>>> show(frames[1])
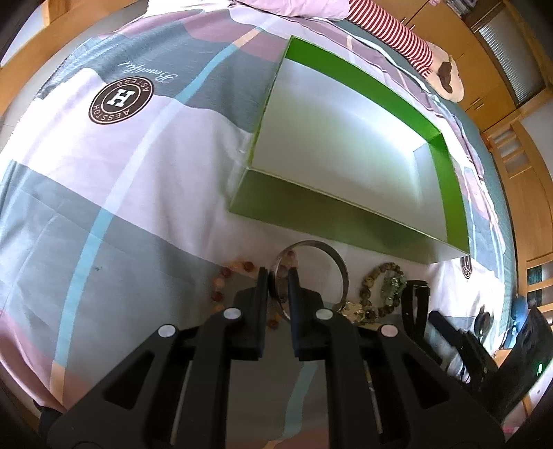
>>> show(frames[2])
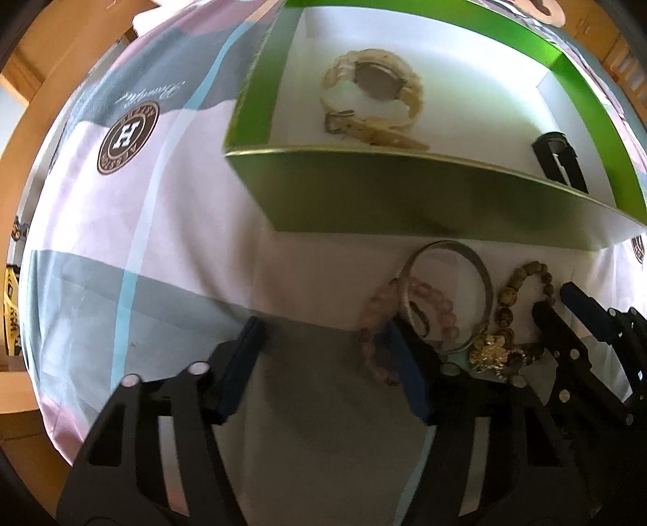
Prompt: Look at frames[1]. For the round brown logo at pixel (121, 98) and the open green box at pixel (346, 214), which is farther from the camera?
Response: the round brown logo

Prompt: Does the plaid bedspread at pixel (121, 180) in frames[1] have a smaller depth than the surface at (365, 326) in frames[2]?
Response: nope

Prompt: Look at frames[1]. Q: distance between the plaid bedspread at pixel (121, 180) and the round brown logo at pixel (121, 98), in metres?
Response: 0.109 metres

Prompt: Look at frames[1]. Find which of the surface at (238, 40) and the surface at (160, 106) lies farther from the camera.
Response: the surface at (238, 40)

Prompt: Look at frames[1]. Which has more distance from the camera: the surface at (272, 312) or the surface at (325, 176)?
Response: the surface at (325, 176)

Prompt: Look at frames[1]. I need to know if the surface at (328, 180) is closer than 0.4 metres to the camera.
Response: yep

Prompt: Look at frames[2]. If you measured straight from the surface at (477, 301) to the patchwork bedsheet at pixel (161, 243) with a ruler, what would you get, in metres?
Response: 0.163 metres

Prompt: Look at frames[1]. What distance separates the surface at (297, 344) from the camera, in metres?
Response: 0.068 metres

